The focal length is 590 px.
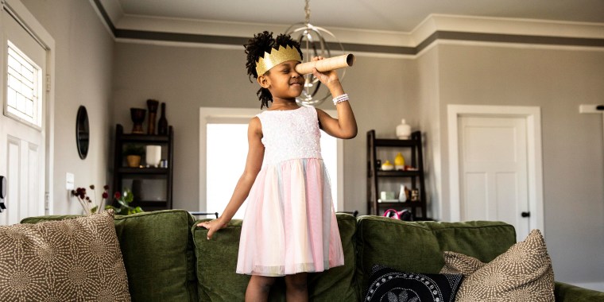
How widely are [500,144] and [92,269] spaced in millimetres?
4849

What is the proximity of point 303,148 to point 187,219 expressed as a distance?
0.52 meters

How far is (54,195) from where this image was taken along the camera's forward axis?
3746 millimetres

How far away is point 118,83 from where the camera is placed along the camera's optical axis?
5.60m

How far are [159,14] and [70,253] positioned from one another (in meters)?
4.14

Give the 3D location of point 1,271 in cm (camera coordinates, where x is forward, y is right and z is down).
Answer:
(156, -79, 32)

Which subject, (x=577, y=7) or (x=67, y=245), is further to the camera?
(x=577, y=7)

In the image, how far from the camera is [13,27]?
2992mm

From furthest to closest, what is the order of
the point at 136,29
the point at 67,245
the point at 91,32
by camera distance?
the point at 136,29
the point at 91,32
the point at 67,245

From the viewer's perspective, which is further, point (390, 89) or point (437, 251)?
point (390, 89)

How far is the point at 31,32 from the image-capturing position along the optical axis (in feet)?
10.7

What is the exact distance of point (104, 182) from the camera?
5293 mm

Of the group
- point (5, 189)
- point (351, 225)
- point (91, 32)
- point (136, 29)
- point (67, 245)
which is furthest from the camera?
point (136, 29)

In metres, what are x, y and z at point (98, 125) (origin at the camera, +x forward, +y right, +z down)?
(5.01, -1.72, -0.22)

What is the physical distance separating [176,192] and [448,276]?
3.98 meters

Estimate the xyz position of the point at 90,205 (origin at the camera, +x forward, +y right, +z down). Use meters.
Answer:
(4.67, -1.68, 0.43)

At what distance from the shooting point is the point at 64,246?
174 centimetres

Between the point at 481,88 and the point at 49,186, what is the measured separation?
3.96m

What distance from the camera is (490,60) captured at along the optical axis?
5734mm

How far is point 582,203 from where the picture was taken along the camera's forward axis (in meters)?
5.89

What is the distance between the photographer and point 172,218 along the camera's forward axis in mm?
2109

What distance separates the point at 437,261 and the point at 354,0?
3.34 m

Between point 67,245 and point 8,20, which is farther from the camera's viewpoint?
point 8,20
